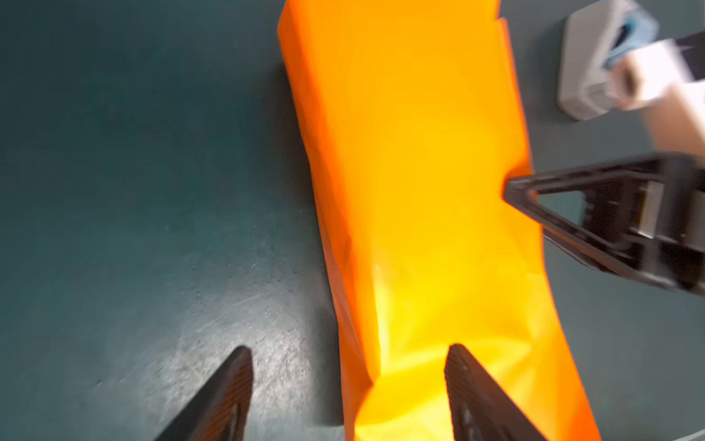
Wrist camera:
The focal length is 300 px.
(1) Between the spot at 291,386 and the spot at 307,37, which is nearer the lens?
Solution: The spot at 307,37 is nearer.
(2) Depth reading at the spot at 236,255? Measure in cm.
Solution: About 20.6 centimetres from the camera.
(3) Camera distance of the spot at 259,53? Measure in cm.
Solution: Roughly 20.6 centimetres.
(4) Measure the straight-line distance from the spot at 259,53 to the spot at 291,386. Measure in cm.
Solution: Looks like 22.2 centimetres.
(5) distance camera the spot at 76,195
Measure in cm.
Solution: About 17.0 centimetres from the camera.
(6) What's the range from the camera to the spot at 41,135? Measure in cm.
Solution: Approximately 16.3 centimetres.
